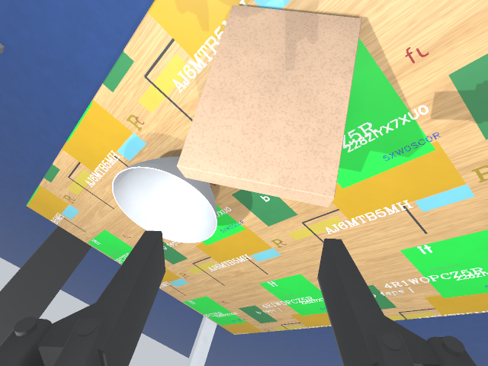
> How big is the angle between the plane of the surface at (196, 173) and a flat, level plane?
25 deg
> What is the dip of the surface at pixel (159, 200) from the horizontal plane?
58 deg
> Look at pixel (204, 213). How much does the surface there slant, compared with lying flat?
59 deg
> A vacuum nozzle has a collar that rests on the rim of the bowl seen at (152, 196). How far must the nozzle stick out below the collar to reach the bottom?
8.9 cm
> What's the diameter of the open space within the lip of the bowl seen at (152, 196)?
17.3 cm
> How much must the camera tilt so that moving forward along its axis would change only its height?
47 deg
